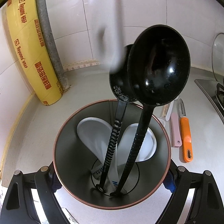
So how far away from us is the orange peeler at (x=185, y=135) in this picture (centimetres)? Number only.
19.5
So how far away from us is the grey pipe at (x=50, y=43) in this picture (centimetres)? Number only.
22.8
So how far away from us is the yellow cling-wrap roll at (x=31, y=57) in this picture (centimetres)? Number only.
19.1
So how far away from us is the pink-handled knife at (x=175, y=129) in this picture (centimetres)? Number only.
21.6
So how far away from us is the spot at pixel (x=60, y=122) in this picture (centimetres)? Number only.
26.6
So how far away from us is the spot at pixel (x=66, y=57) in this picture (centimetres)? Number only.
37.0
